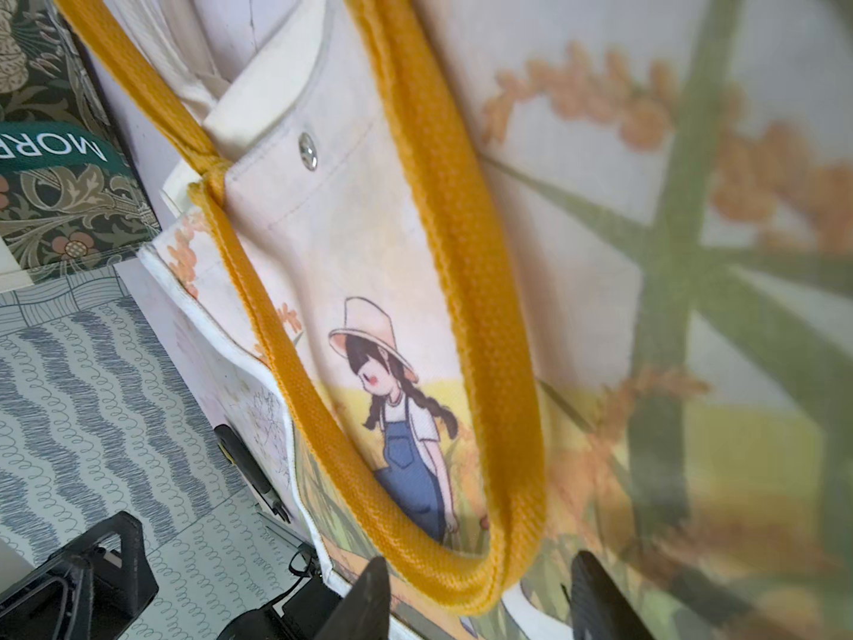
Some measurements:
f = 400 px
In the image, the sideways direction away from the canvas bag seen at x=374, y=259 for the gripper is right.
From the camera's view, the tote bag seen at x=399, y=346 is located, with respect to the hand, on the left.
